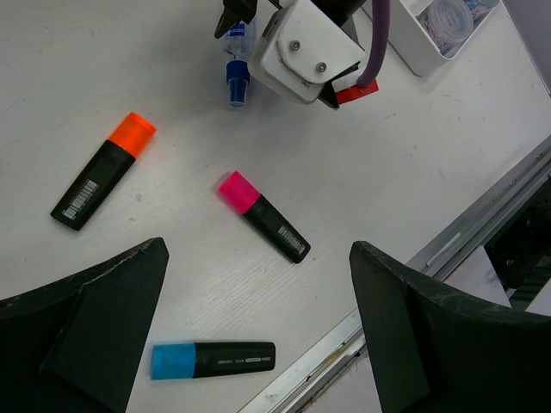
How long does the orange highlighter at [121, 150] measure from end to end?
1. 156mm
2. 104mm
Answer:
2. 104mm
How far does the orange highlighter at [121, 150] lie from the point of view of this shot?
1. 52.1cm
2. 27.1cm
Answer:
2. 27.1cm
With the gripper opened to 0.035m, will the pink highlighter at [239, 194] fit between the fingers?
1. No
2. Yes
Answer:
2. Yes
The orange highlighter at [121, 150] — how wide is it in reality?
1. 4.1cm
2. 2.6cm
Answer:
2. 2.6cm
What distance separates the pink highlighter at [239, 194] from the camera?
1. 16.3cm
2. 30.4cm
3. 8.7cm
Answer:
2. 30.4cm
